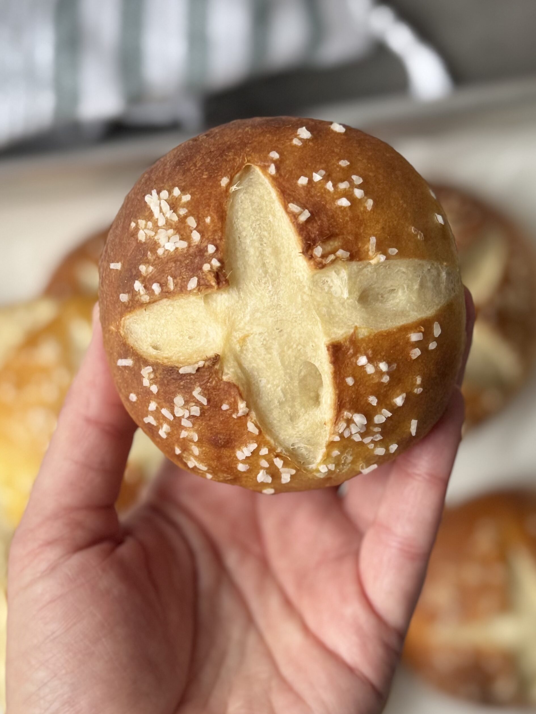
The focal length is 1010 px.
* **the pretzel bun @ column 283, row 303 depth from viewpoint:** 25 cm
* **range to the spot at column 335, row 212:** 24 cm
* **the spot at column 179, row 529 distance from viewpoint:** 32 cm
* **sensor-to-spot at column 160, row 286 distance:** 25 cm
